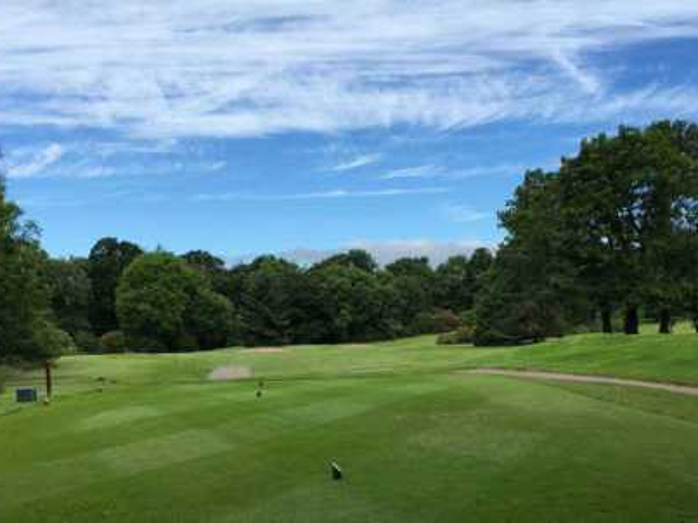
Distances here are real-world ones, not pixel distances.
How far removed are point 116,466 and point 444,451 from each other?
4051 mm

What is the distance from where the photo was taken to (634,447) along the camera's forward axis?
8.23 m

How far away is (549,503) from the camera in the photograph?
19.3ft

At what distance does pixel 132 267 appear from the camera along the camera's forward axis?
243 ft

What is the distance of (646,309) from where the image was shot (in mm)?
35117

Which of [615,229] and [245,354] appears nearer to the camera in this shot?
[615,229]

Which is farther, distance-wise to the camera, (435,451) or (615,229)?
(615,229)

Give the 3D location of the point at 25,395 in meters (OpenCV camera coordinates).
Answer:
(-8.53, 3.54, 17.92)

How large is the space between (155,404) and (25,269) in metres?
24.5

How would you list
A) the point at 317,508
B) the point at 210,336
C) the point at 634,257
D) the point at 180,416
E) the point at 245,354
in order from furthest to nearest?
the point at 210,336, the point at 245,354, the point at 634,257, the point at 180,416, the point at 317,508

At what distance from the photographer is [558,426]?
9.79 m

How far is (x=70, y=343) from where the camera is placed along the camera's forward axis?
50249 millimetres

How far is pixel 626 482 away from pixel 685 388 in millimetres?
9955

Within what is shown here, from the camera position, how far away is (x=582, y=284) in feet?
116

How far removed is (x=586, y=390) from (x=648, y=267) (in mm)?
21251

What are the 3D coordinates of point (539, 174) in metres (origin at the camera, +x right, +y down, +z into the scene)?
(12.12, -5.56, 42.37)

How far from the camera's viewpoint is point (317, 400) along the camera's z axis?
1433cm

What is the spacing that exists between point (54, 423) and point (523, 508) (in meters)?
9.94

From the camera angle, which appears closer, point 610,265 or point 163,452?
point 163,452

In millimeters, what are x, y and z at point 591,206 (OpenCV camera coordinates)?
(12631, -2838, 34633)

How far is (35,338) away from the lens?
37253mm

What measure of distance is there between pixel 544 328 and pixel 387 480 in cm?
3707

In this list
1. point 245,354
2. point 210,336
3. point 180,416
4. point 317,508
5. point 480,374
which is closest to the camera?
point 317,508
